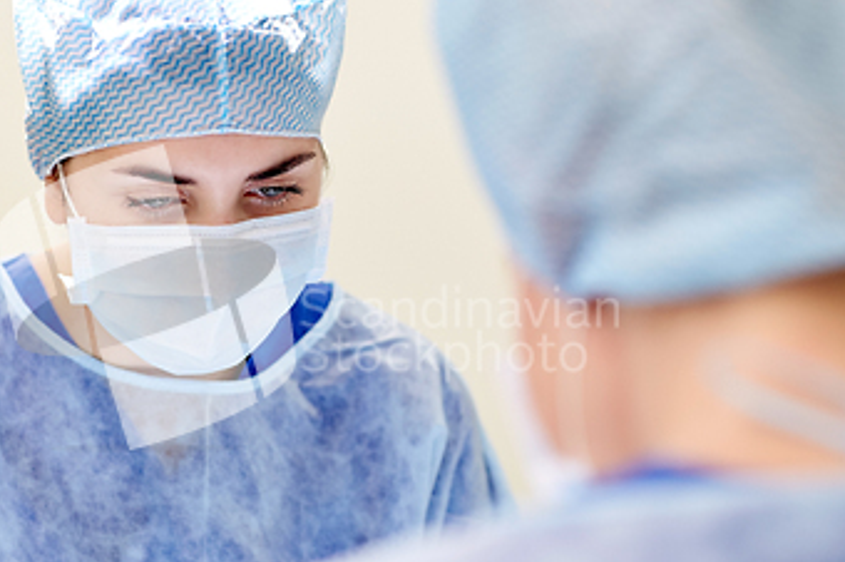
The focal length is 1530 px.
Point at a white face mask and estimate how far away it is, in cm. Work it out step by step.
Position in the image: (195, 284)
Opposite edges: (68, 294), (324, 269)
Apparent span = sqrt((324 - 68)**2 + (294 - 269)**2) = 257 px
Real span ~ 15.0 cm
Distance = focal length * real span / apparent span = 1530 * 15.0 / 257 = 89.3 cm
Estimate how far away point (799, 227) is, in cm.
55.8
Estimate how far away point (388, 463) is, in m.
0.92
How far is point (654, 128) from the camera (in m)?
0.57
